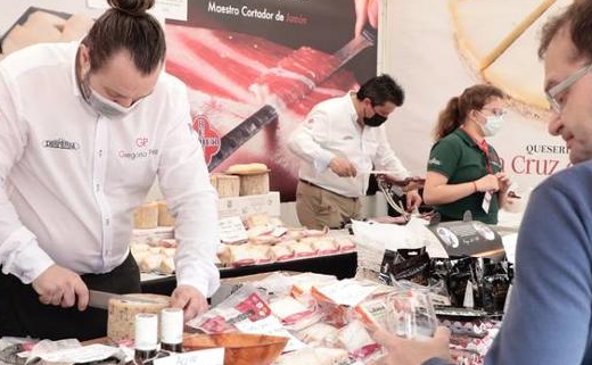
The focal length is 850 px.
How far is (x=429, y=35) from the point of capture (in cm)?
725

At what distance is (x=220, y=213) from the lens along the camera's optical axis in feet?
16.4

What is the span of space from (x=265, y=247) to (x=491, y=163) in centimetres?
128

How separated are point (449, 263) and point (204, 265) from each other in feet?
2.83

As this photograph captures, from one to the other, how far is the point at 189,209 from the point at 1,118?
61 cm

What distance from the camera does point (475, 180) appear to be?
4437 mm

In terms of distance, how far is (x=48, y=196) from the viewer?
2.54 m

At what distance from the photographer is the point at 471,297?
112 inches

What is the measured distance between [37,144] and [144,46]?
478mm

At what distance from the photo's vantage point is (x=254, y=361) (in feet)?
6.22

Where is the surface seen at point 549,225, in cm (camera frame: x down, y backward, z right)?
(5, -105, 31)

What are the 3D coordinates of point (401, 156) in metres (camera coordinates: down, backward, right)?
(-0.23, -7.59, 0.94)

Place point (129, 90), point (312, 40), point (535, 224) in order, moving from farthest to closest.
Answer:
point (312, 40), point (129, 90), point (535, 224)

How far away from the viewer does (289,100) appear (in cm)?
663

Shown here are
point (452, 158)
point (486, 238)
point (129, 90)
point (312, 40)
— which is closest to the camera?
point (129, 90)

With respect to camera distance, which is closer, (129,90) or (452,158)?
(129,90)

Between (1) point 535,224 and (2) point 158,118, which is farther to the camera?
(2) point 158,118

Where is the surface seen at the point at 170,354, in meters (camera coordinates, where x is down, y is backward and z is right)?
(0.29, -1.43, -0.21)

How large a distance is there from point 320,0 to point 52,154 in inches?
183

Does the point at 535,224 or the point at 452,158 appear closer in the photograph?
the point at 535,224

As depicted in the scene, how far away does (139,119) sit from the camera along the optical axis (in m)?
2.56

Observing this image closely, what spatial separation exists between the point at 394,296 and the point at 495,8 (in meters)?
4.97

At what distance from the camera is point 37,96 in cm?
245
